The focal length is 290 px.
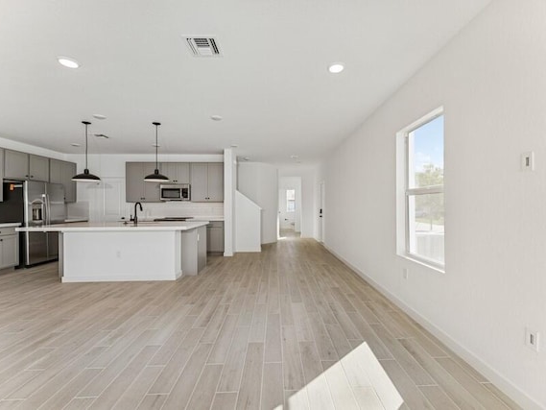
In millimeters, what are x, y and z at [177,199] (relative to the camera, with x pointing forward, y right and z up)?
(7634, -2493, 149)

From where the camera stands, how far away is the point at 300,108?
4100 millimetres

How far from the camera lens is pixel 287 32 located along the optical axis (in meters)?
2.33

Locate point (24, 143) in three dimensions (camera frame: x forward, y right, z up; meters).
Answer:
(6.46, -5.36, 1.33)

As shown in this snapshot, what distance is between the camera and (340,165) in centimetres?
641

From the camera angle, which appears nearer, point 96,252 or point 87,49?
point 87,49

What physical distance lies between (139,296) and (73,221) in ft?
14.4

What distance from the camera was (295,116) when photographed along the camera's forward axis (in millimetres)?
4501

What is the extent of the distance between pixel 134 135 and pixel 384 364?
5.75m

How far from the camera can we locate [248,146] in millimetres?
6715

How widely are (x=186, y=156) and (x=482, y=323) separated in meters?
7.28

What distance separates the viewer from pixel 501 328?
185cm

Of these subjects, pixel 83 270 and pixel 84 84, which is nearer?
pixel 84 84

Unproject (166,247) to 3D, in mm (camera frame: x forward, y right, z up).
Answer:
(4802, -1739, -694)

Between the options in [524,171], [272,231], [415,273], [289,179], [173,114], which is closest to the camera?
[524,171]

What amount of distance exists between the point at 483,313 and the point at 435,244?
0.94 m

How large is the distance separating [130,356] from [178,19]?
269 cm

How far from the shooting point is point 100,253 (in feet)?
15.8

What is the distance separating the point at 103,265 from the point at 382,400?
459 cm

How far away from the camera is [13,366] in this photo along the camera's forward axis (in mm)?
2305

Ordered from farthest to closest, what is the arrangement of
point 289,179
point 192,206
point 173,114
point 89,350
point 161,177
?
point 289,179 > point 192,206 > point 161,177 > point 173,114 > point 89,350

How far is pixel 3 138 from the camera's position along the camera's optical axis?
19.8ft

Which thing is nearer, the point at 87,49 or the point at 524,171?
the point at 524,171
